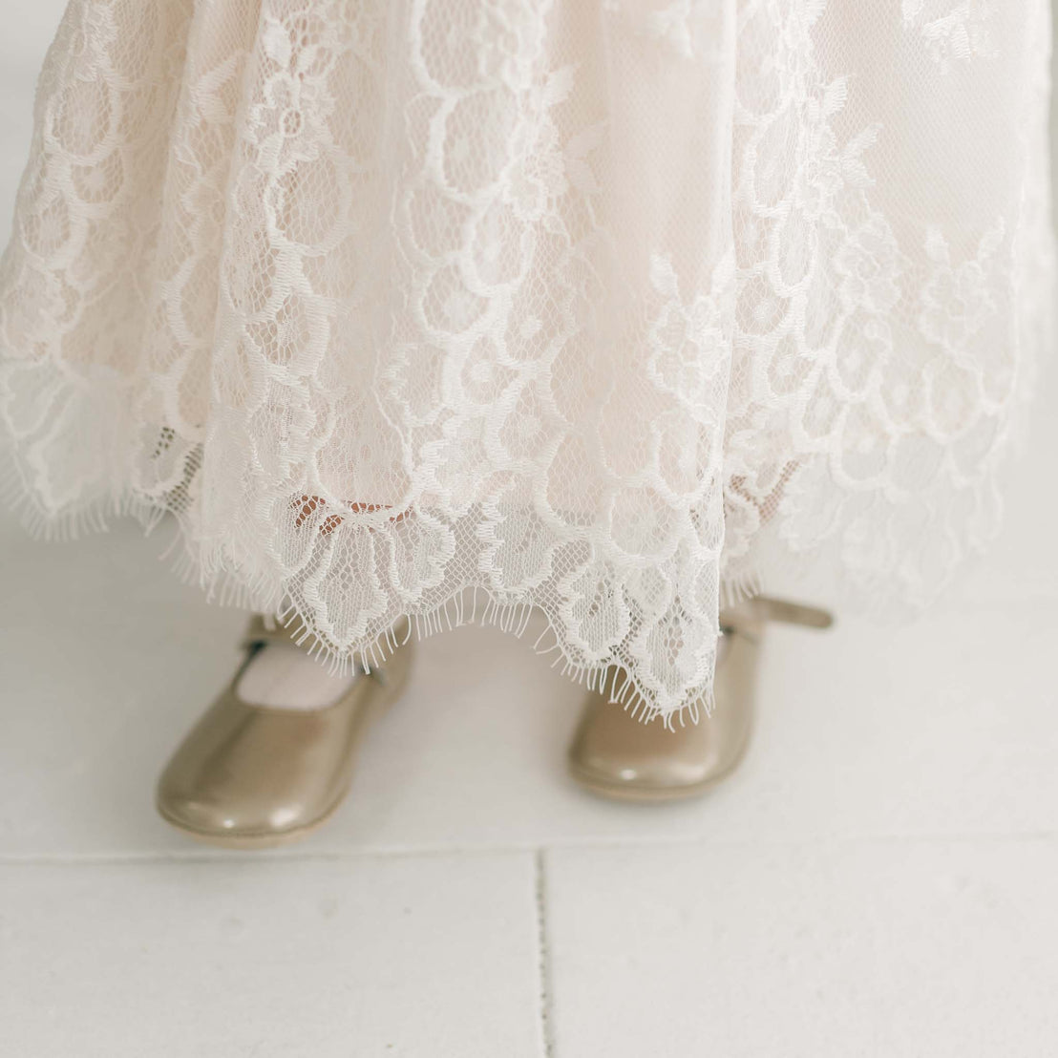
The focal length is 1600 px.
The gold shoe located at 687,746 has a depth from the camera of 51.8 cm.
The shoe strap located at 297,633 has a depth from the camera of 49.1 cm.
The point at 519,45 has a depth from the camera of 40.2 cm.
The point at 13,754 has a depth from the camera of 52.9 cm.
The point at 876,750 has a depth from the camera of 54.8 cm.
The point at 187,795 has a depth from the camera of 49.2 cm.
